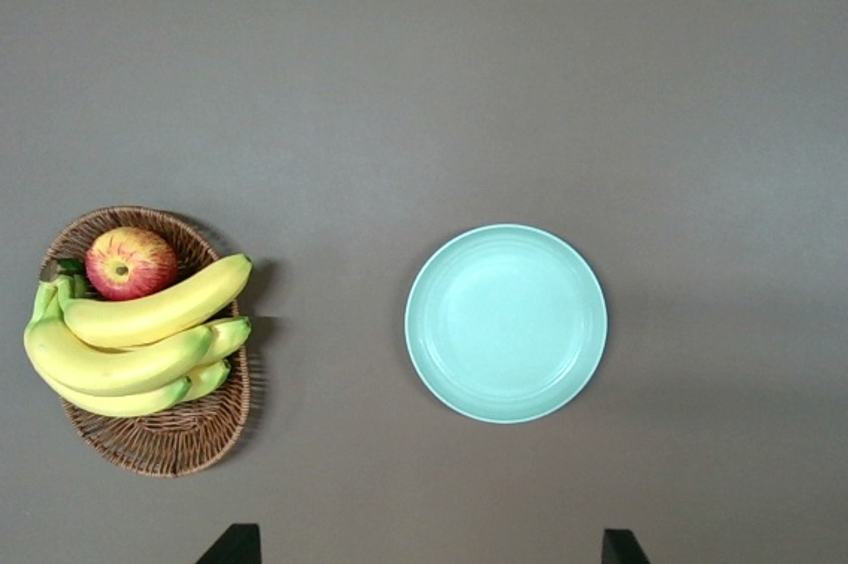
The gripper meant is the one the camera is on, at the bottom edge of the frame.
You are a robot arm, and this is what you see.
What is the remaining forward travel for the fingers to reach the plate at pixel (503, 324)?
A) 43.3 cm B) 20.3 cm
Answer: A
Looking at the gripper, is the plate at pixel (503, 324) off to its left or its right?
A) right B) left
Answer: A
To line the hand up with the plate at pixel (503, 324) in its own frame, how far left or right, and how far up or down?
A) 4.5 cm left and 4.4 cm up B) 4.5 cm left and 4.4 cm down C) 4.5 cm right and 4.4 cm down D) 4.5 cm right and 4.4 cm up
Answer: D
